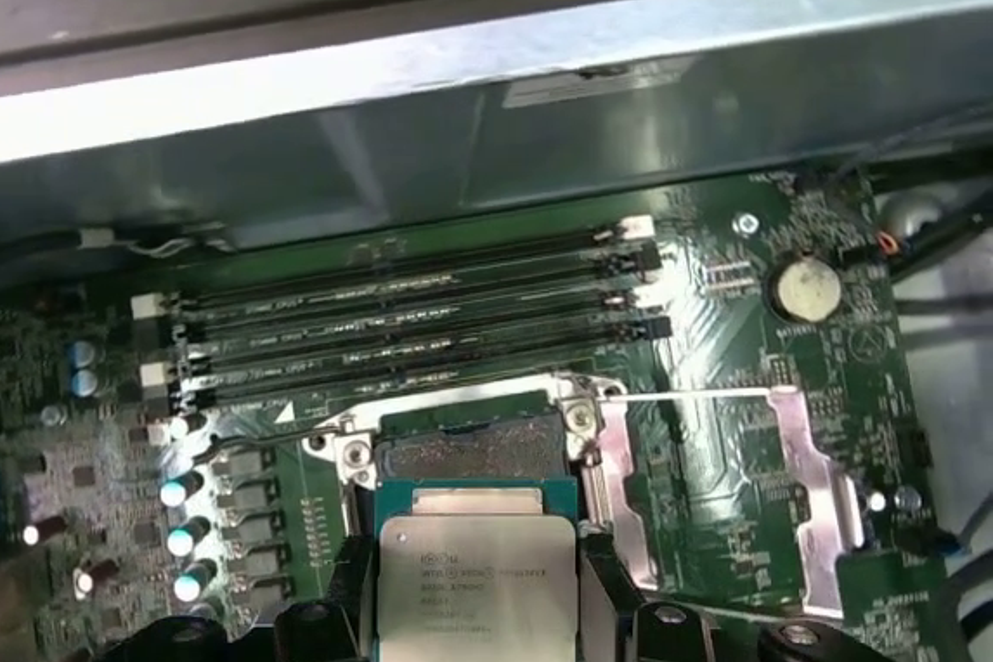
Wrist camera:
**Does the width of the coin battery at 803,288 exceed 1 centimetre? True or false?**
true

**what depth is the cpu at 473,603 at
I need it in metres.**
About 0.148 metres.

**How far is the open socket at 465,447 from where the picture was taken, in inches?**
8.4 inches, roughly.

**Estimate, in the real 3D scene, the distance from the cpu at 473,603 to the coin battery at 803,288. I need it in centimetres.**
Best guess: 14.3 centimetres.

